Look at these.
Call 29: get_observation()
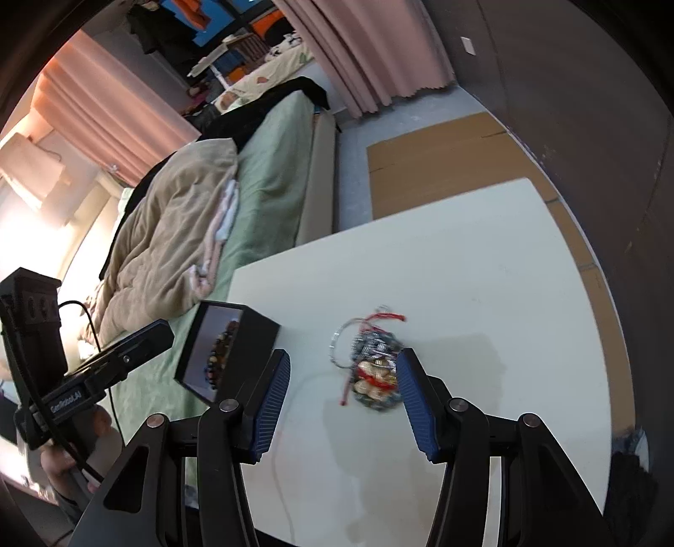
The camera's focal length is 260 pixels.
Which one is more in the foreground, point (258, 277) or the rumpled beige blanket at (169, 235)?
point (258, 277)
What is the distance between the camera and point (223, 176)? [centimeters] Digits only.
61.4
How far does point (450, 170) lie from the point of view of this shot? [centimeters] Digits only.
86.8
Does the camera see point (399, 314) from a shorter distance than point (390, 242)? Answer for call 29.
Yes
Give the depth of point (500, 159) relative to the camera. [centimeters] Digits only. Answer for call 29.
76.7
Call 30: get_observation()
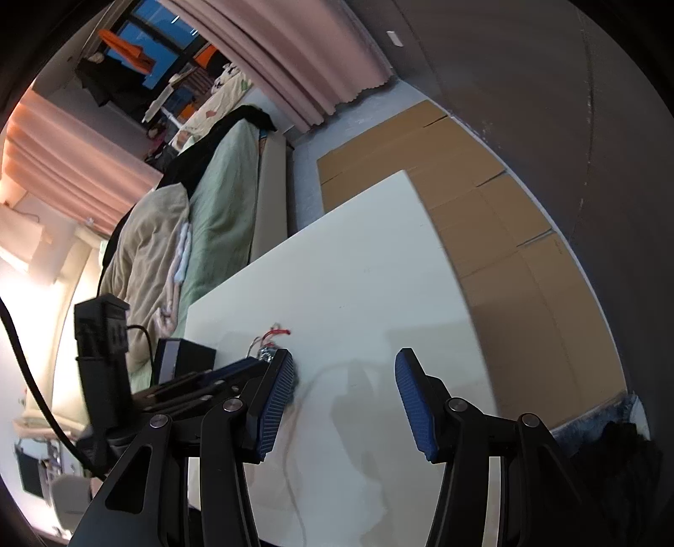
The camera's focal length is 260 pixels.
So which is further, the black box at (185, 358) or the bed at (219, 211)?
bed
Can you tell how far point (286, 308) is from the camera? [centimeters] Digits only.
28.2
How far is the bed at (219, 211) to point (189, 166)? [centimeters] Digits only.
55.4
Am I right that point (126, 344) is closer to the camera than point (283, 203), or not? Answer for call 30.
Yes
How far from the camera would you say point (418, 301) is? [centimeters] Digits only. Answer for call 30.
19.6
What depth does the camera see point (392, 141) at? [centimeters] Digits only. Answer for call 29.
113.4
